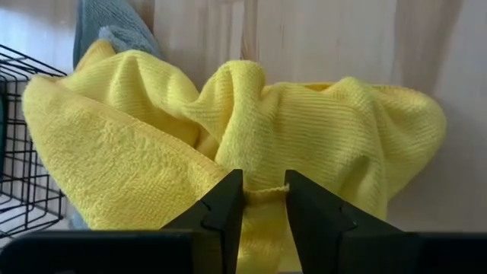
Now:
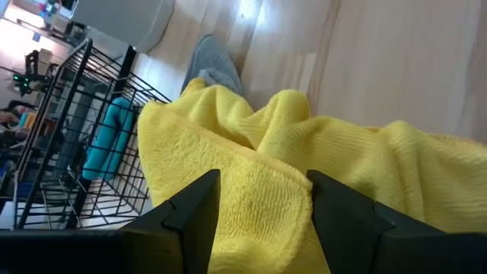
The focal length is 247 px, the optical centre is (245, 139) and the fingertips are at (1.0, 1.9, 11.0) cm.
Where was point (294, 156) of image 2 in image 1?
[270, 143]
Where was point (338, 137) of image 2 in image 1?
[306, 109]
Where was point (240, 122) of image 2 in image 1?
[188, 107]
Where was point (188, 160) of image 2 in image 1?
[122, 161]
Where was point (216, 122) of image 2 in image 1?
[148, 103]
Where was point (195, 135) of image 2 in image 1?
[125, 128]
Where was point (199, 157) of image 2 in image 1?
[139, 158]
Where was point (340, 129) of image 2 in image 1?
[303, 99]
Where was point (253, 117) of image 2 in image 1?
[204, 99]
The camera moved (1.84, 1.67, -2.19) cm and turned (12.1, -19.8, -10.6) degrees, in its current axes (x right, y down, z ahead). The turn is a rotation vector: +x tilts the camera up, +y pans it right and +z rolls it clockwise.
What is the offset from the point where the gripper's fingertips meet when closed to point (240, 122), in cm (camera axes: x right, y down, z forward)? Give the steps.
Same point in image 1: (188, 107)
Lens distortion: small
Without the rotation = (188, 107) rotated by (-12.1, 19.8, 10.6) degrees = (276, 158)
Parallax in x = 276 − 240 = 36 px
Pixels from centre = 276 − 245 = 31 px
Depth = (focal length × move right − pixels from centre × move ahead) / parallax = (247 × 1.84 − 31 × (-2.19)) / 36 = (454.48 − (-67.89)) / 36 = 522.37 / 36 = 14.5 cm
Right of the camera = (x − centre x) × depth / focal length = (240 − 245) × 14.5 / 247 = -0.3 cm
Down from the camera = (y − centre y) × depth / focal length = (122 − 139) × 14.5 / 247 = -1.0 cm
Offset = (right, down, depth) − fingertips = (-0.3, -1.0, 14.5) − (1.0, 1.9, 11.0) = (-1.3, -2.9, 3.5) cm
Between the fingers? no
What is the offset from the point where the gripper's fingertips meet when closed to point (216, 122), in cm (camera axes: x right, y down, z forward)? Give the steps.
Same point in image 1: (148, 103)
Lens distortion: small
Without the rotation = (148, 103) rotated by (-12.1, 19.8, 10.6) degrees = (241, 148)
Parallax in y = 148 − 122 = 26 px
Pixels from centre = 148 − 139 = 9 px
Depth = (focal length × move down − pixels from centre × move ahead) / parallax = (247 × 1.67 − 9 × (-2.19)) / 26 = (412.49 − (-19.71)) / 26 = 432.2 / 26 = 16.6 cm
Right of the camera = (x − centre x) × depth / focal length = (216 − 245) × 16.6 / 247 = -1.9 cm
Down from the camera = (y − centre y) × depth / focal length = (122 − 139) × 16.6 / 247 = -1.1 cm
Offset = (right, down, depth) − fingertips = (-1.9, -1.1, 16.6) − (1.0, 1.9, 11.0) = (-2.9, -3.0, 5.6) cm
Between the fingers? no
